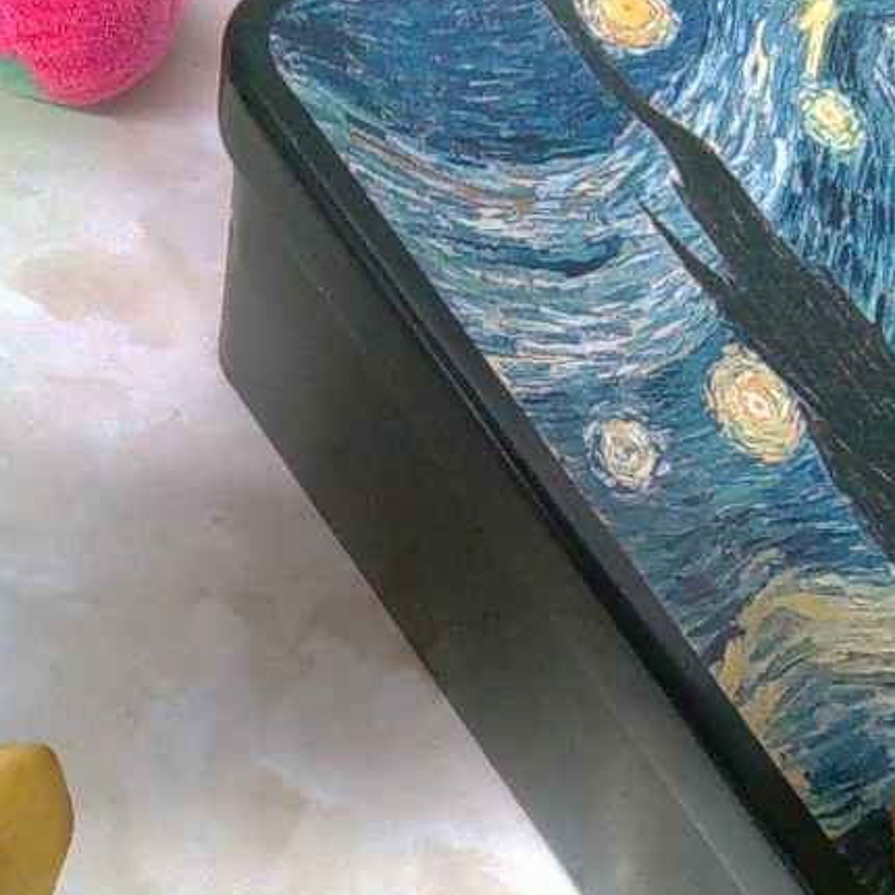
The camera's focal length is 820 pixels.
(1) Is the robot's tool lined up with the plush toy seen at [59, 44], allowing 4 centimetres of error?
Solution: no
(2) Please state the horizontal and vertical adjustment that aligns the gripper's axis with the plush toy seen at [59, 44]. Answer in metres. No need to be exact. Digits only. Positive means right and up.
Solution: (-0.07, 0.08)
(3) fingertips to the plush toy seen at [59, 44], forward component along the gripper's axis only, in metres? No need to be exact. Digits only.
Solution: 0.08
